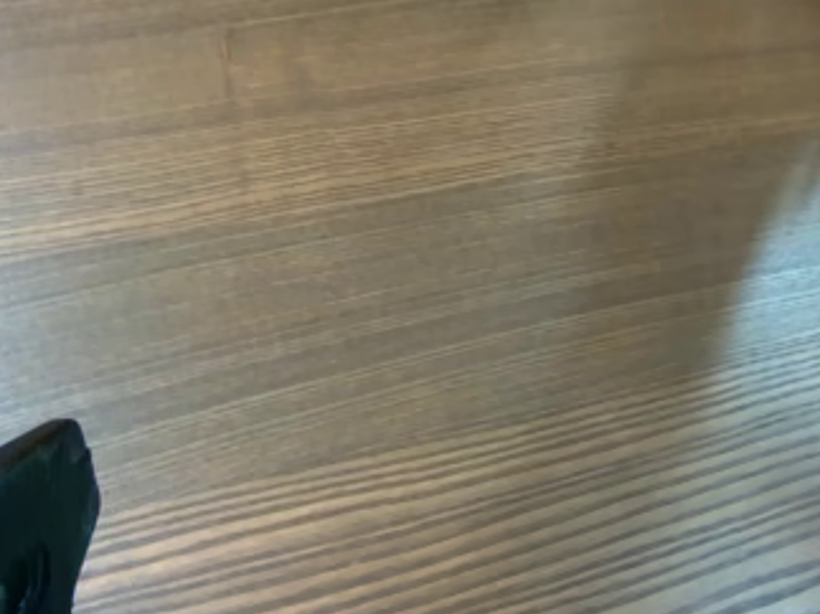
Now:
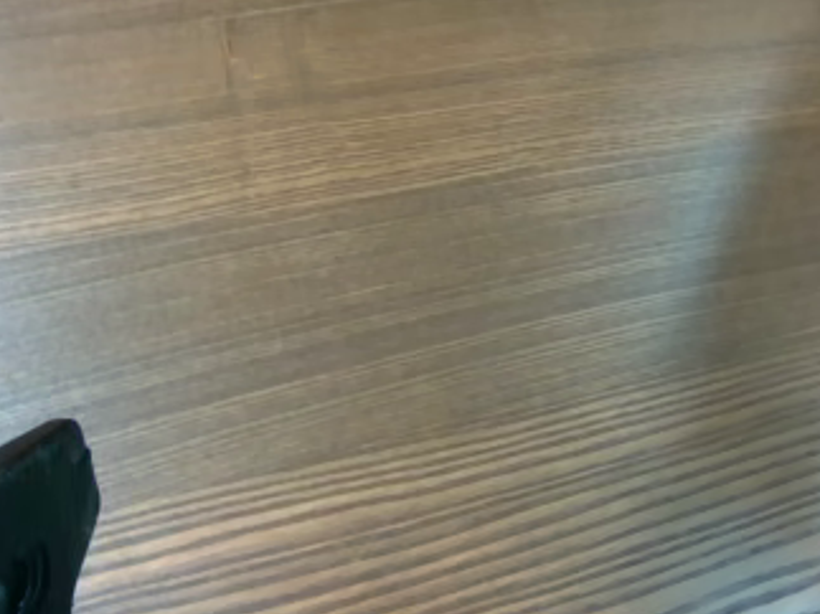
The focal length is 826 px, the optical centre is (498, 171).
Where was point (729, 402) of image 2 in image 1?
[726, 405]
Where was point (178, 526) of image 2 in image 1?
[180, 529]
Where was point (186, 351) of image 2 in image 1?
[187, 355]
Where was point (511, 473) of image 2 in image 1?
[510, 476]
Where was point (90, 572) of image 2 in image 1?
[91, 574]
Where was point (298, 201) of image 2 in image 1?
[298, 207]
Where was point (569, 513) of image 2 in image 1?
[568, 516]
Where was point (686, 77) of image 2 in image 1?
[681, 84]
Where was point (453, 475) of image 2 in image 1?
[452, 478]
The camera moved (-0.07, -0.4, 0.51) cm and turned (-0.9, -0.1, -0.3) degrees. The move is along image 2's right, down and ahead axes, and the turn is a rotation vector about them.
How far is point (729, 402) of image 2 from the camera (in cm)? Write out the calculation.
Match in image 1: (726, 405)
Lens distortion: small
Corrected for the turn = (726, 405) rotated by (0.9, 0.1, 0.3) degrees = (725, 392)
Disparity in y = 392 - 402 = -10 px
Pixels from centre = 392 - 171 = 221 px
Depth = (focal length * move down - pixels from centre * move ahead) / disparity = (826 * (-0.4) - 221 * 0.51) / (-10) = (-330.4 - 112.71) / (-10) = -443.11 / (-10) = 44.3 cm
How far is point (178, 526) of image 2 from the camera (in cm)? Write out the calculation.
Match in image 1: (180, 529)
Lens distortion: small
Corrected for the turn = (180, 529) rotated by (0.9, 0.1, 0.3) degrees = (182, 512)
Disparity in y = 512 - 526 = -14 px
Pixels from centre = 512 - 171 = 341 px
Depth = (focal length * move down - pixels from centre * move ahead) / disparity = (826 * (-0.4) - 341 * 0.51) / (-14) = (-330.4 - 173.91) / (-14) = -504.31 / (-14) = 36.0 cm
